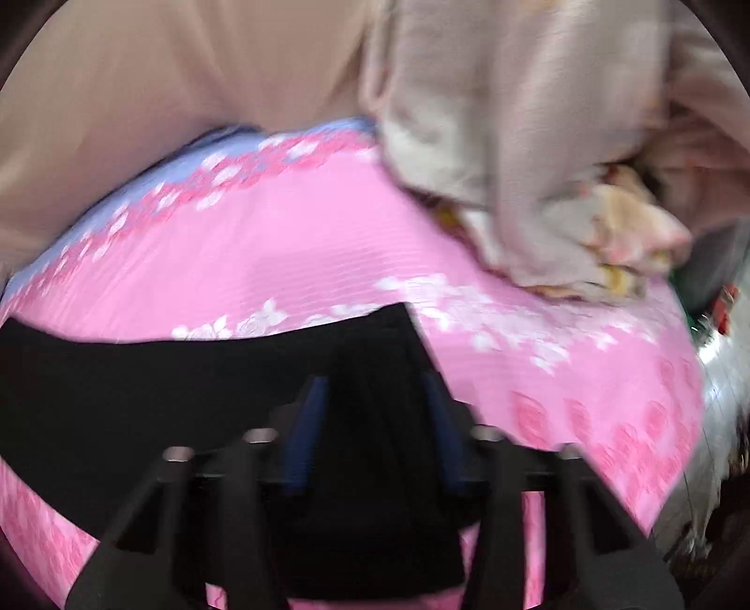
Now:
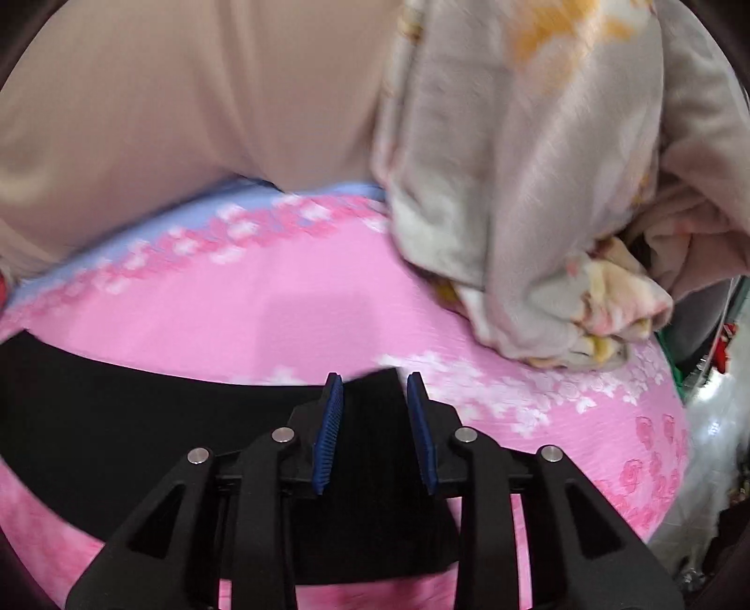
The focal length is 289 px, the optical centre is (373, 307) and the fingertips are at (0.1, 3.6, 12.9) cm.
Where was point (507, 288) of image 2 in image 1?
[515, 206]
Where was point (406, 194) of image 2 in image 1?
[398, 116]
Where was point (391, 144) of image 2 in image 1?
[381, 70]
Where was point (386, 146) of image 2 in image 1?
[375, 73]
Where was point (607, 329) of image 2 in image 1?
[623, 257]
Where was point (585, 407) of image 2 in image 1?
[606, 343]
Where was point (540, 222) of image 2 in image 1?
[545, 134]
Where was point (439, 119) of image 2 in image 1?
[430, 37]
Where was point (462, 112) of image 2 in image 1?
[455, 29]
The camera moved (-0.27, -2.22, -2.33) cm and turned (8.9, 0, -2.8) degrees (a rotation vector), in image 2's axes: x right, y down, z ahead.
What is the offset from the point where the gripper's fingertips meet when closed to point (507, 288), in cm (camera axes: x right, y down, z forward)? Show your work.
Match in image 1: (515, 206)
Lens distortion: too large to triangulate
Depth by eye ≈ 18.7 cm
Right of the camera ≈ 9.5 cm
Down from the camera ≈ -1.3 cm
From the fingertips = (right, down, depth) - fingertips = (9.5, -1.3, 18.7) - (0.1, 3.6, 12.9) = (9.4, -4.9, 5.8) cm
Between the fingers? no
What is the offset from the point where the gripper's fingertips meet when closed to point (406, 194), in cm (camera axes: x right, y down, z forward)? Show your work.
Match in image 1: (398, 116)
Lens distortion: too large to triangulate
Depth by eye ≈ 25.8 cm
Right of the camera ≈ 3.2 cm
Down from the camera ≈ -10.7 cm
From the fingertips = (right, down, depth) - fingertips = (3.2, -10.7, 25.8) - (0.1, 3.6, 12.9) = (3.1, -14.3, 12.9) cm
Between the fingers? no
